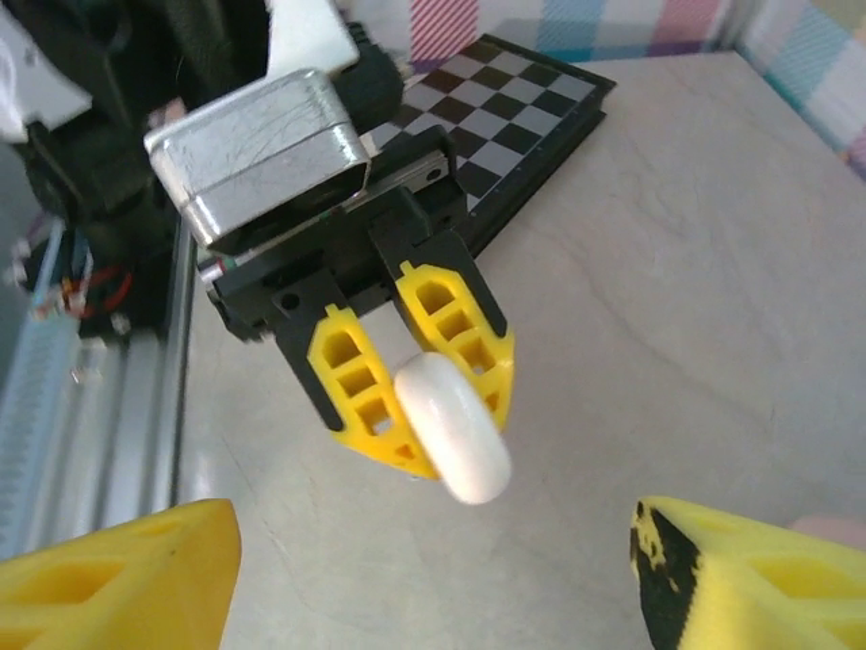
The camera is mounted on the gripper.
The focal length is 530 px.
Ignore everything else; how wide is the white pebble-shaped charging case? 0.021 m
Looking at this photo, what's the depth of the white pebble-shaped charging case? 0.144 m
What's the physical length of the white pebble-shaped charging case? 0.045 m
